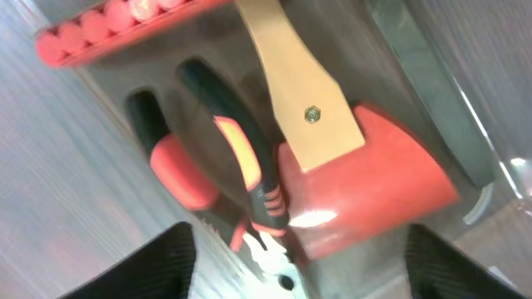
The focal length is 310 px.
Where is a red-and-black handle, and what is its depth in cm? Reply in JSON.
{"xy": [234, 120], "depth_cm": 13.7}
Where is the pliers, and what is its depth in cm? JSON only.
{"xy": [253, 228], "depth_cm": 15.7}
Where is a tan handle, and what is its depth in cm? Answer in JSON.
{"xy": [305, 90], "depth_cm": 14.9}
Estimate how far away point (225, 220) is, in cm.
15.6
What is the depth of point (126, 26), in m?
0.127
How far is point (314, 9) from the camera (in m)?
0.162
